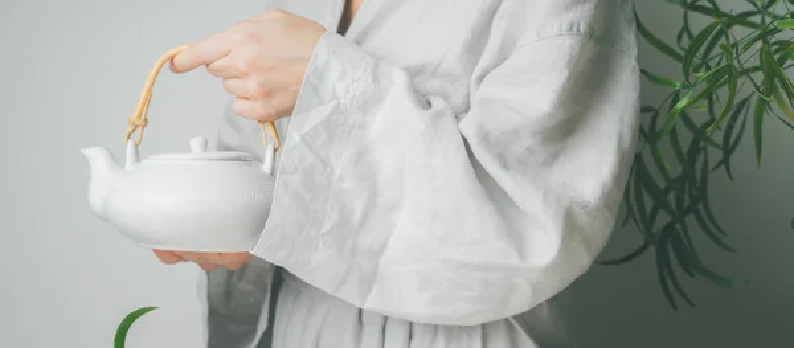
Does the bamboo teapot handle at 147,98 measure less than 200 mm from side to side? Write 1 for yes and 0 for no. 1
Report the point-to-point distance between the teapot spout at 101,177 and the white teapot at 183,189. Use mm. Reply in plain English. 101 mm
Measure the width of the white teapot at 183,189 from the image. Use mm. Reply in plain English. Close to 162 mm.
